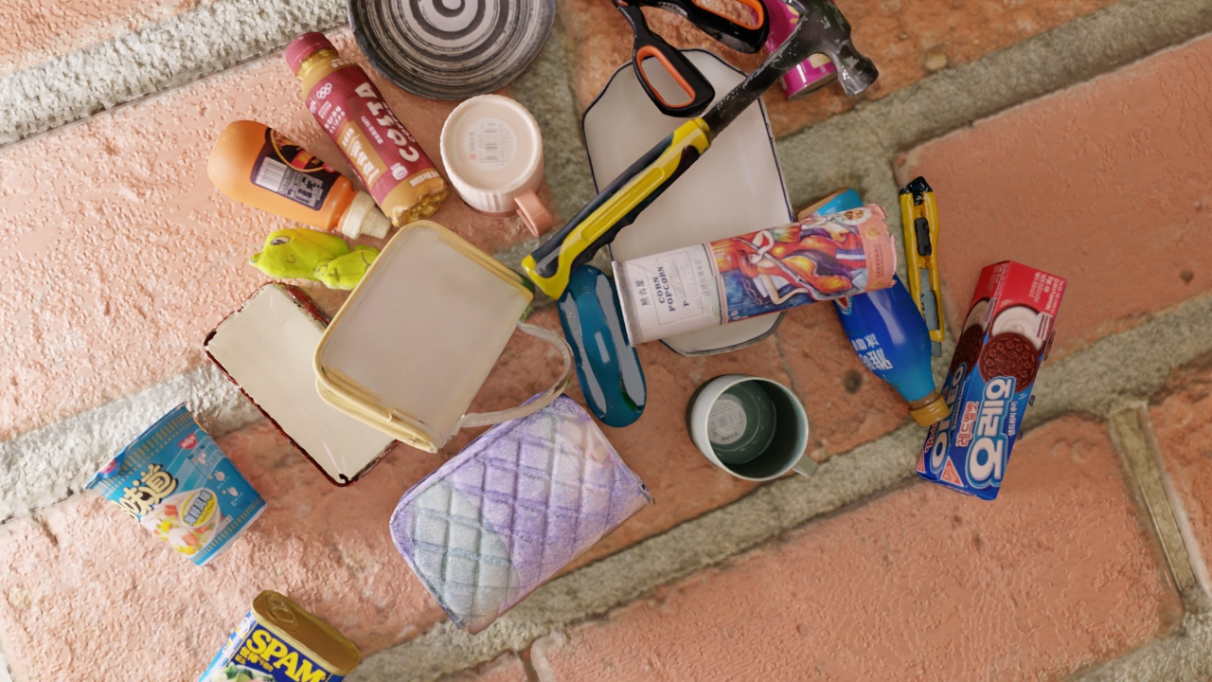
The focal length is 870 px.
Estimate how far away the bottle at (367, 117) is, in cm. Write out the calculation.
Edges: (298, 38), (429, 217)
Physical size ≈ 18.4 cm
Size in the image = √((429 - 298)² + (217 - 38)²) = 222 px
Depth = focal length · physical size / size in the image = 870 · 18.4 / 222 = 72.1 cm
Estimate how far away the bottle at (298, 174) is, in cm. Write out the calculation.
Edges: (214, 145), (389, 231)
Physical size ≈ 16.3 cm
Size in the image = √((389 - 214)² + (231 - 145)²) = 195 px
Depth = focal length · physical size / size in the image = 870 · 16.3 / 195 = 72.7 cm
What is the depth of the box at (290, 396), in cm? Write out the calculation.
Edges: (241, 306), (379, 461)
Physical size ≈ 17.0 cm
Size in the image = √((379 - 241)² + (461 - 306)²) = 208 px
Depth = focal length · physical size / size in the image = 870 · 17.0 / 208 = 71.1 cm
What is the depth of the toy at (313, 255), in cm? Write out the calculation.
Edges: (261, 248), (368, 267)
Physical size ≈ 9.0 cm
Size in the image = √((368 - 261)² + (267 - 248)²) = 109 px
Depth = focal length · physical size / size in the image = 870 · 9.0 / 109 = 71.8 cm
